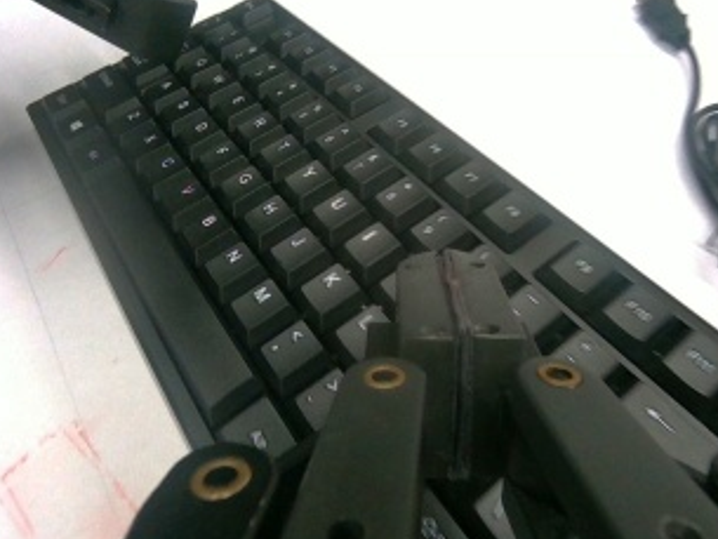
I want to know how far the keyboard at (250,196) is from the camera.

Close to 7.0in.

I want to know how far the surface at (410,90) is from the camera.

Close to 9.2in.

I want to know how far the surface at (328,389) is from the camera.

Close to 5.3in.

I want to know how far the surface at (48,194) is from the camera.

Close to 8.8in.

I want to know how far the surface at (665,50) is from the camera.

Close to 9.0in.

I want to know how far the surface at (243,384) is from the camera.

Close to 5.5in.

